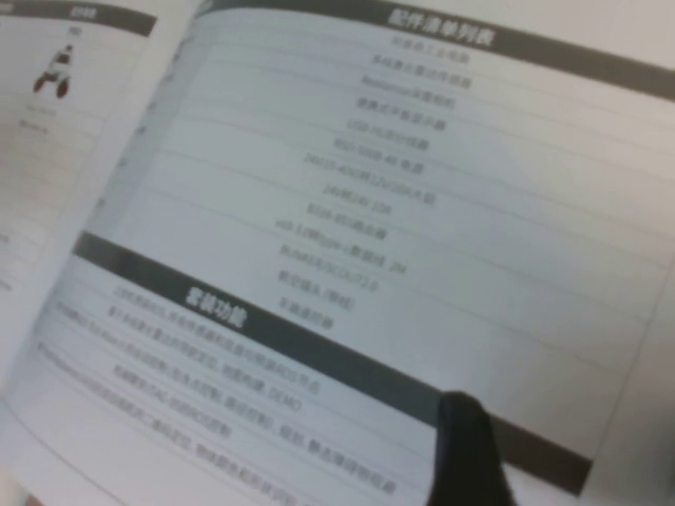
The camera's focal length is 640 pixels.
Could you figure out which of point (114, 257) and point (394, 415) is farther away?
Point (114, 257).

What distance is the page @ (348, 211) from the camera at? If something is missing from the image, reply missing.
Approximately 16.1 cm.

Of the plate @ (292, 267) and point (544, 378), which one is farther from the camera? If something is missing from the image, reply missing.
missing

